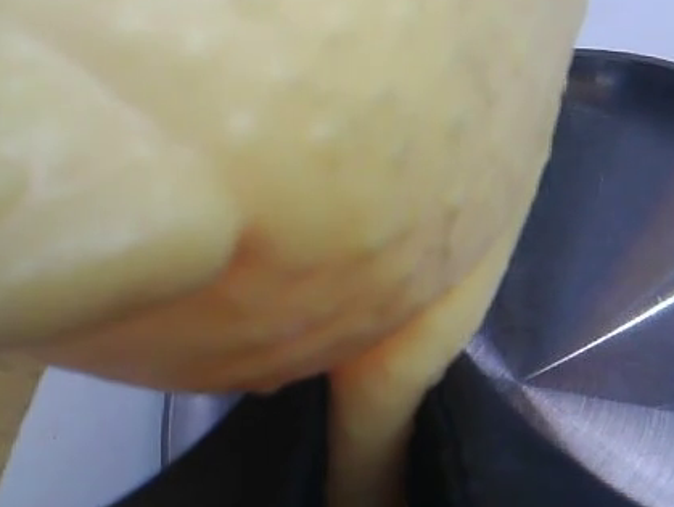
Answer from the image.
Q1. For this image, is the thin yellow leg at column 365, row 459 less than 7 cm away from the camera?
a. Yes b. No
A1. b. No

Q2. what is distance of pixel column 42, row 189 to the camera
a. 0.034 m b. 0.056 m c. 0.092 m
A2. b. 0.056 m

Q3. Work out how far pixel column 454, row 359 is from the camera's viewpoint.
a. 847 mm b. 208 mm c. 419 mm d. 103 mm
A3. d. 103 mm

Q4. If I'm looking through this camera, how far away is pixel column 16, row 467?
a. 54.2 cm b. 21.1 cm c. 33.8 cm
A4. c. 33.8 cm

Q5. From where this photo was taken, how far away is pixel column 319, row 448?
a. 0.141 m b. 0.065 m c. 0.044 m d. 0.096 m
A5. d. 0.096 m

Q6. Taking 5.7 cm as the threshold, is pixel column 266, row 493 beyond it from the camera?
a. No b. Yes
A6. b. Yes

